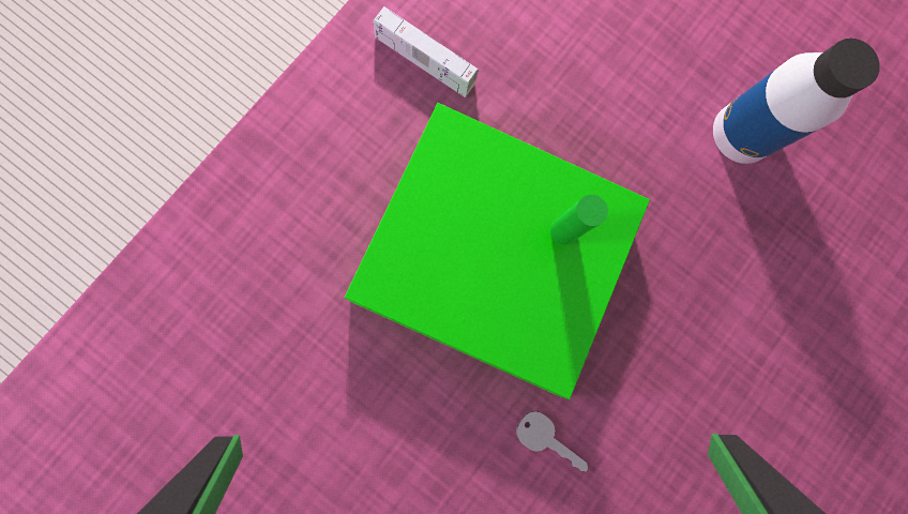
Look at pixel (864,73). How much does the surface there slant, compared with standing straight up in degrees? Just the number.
90
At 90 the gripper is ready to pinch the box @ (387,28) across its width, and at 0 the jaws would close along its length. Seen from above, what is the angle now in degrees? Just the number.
34
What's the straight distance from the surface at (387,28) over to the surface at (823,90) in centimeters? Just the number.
27.5
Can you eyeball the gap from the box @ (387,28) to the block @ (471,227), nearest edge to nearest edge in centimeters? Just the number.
2.7
